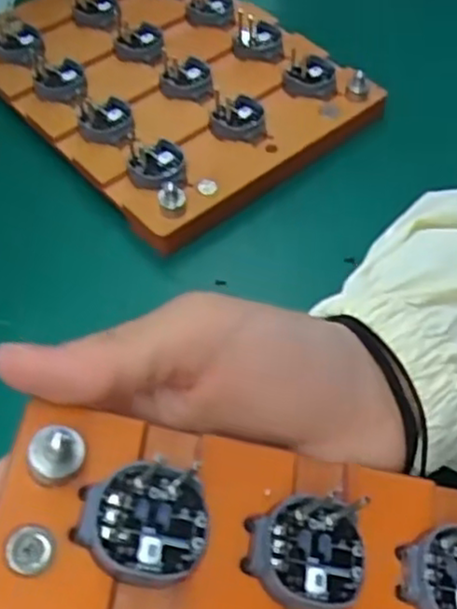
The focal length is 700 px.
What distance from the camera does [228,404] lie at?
0.609 feet

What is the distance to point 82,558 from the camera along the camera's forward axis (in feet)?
0.523

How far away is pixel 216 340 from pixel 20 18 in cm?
29.8

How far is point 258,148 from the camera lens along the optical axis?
13.27 inches

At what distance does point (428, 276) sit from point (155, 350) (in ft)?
0.323

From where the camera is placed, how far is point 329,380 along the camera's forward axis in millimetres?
189

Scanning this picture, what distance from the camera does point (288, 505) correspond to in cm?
17.4

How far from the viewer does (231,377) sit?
0.600 ft

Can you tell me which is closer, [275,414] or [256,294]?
[275,414]

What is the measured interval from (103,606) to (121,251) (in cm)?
19.5

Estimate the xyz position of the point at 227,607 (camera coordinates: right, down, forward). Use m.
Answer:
(0.000, 0.070, 0.163)

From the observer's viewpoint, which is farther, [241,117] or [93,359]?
[241,117]

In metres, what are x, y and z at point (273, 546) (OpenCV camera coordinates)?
(0.011, 0.058, 0.170)

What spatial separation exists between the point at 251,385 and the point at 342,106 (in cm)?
21.7

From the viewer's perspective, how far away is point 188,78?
363 mm

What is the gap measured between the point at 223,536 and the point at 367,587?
0.039 metres

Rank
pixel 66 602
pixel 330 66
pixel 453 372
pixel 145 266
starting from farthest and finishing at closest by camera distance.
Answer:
pixel 330 66 → pixel 145 266 → pixel 453 372 → pixel 66 602

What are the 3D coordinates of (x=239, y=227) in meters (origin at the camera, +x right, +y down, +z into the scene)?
(0.005, -0.036, 0.330)

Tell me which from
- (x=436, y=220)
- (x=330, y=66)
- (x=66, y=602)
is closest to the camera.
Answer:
(x=66, y=602)

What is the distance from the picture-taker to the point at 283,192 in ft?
1.109

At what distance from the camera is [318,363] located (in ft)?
0.616

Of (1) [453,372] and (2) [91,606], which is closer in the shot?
(2) [91,606]

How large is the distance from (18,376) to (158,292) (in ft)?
0.507
